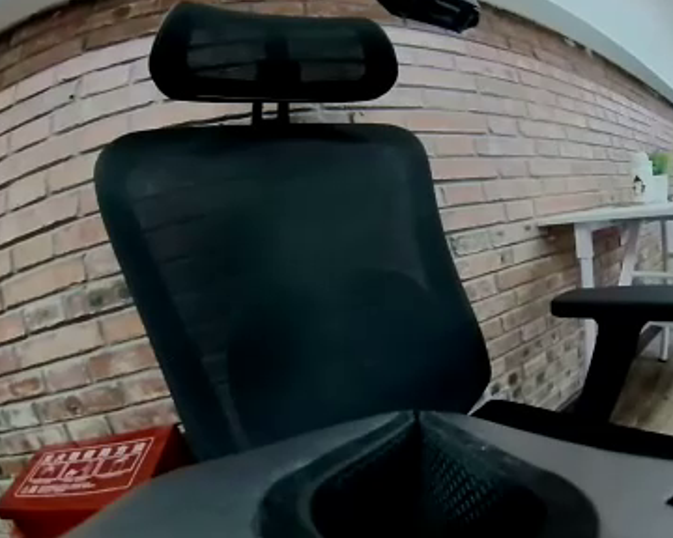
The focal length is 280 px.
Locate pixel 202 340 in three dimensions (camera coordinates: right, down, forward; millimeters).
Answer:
(-180, 93, 367)

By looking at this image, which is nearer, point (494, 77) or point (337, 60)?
point (337, 60)

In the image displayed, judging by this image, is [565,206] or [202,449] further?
[565,206]

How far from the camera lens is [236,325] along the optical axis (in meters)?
0.38

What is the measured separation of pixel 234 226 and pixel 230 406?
9.65 inches

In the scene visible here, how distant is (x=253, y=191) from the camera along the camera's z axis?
42.8cm

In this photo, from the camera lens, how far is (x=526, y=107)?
67.1 cm

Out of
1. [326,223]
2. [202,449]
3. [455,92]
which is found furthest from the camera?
[455,92]

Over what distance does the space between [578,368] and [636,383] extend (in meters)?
0.41

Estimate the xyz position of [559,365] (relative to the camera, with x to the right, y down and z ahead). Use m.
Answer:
(0.785, 0.355, 0.764)

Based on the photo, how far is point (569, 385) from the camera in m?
0.78

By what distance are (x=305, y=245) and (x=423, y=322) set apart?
0.745ft

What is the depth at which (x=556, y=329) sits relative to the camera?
746 mm

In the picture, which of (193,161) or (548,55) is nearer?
(193,161)

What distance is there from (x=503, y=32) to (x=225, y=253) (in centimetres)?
101.5

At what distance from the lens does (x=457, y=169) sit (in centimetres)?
64.2

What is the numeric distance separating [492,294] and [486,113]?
20.44 inches

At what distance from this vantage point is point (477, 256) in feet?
2.19

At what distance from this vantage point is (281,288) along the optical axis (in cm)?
40.7

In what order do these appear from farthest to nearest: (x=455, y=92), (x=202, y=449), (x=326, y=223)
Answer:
1. (x=455, y=92)
2. (x=326, y=223)
3. (x=202, y=449)

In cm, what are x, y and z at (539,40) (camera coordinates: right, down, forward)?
(65.8, -83.9, 65.8)

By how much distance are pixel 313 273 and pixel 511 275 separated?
0.59m

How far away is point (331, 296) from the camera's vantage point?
1.384 feet
